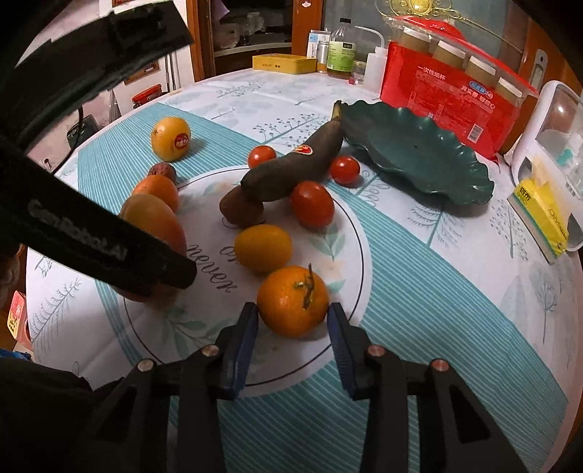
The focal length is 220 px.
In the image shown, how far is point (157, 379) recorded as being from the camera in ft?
0.187

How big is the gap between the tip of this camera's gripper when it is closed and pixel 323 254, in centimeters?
5.0

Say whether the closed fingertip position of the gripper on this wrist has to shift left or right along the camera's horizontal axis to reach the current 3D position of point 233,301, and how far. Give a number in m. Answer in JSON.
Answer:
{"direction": "left", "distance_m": 0.039}

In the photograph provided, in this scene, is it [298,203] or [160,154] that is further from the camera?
[160,154]

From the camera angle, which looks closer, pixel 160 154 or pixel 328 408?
pixel 328 408

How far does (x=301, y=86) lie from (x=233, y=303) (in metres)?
0.474

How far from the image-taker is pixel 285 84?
399mm

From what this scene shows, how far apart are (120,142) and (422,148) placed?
491mm

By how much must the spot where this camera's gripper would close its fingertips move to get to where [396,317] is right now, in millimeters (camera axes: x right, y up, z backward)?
(69, -9, -5)

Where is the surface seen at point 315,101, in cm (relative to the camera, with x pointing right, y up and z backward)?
(4.0, 26.7, -33.3)

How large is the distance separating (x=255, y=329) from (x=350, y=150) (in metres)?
0.226

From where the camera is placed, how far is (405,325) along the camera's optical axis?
13.1 centimetres

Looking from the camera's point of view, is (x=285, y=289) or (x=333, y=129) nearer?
(x=285, y=289)

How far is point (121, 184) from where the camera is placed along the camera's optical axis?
202 millimetres

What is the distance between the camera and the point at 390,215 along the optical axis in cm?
18.4

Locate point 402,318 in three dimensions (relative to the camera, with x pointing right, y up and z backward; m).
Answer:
(0.075, -0.046, -0.134)

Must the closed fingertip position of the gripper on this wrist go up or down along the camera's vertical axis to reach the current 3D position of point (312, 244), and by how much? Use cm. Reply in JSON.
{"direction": "up", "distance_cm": 4.1}

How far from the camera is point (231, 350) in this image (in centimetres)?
7.3

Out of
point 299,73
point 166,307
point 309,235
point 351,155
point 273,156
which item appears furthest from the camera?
point 299,73

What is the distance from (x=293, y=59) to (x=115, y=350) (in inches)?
26.80

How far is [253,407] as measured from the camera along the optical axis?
10.2 centimetres

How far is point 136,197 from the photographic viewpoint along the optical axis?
0.368 feet

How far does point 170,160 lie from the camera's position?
220 mm

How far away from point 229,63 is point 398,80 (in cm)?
127.5

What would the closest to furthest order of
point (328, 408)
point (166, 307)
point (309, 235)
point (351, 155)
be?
1. point (328, 408)
2. point (166, 307)
3. point (309, 235)
4. point (351, 155)

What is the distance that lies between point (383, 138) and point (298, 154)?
15.9cm

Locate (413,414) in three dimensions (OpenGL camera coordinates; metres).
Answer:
(0.077, -0.104, -0.097)
